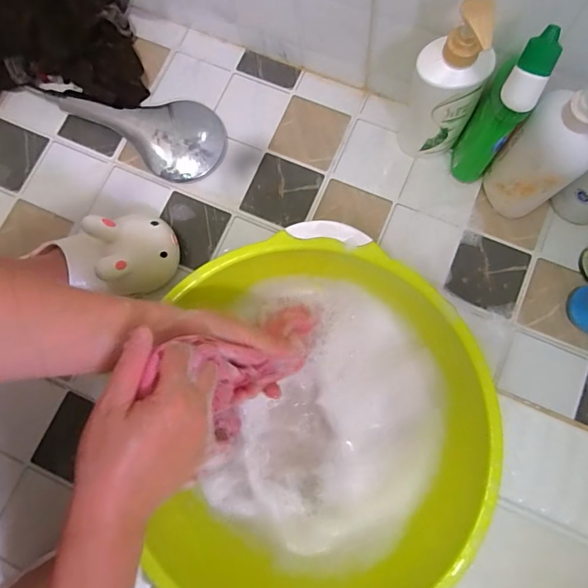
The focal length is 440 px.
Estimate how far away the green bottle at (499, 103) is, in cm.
49.2
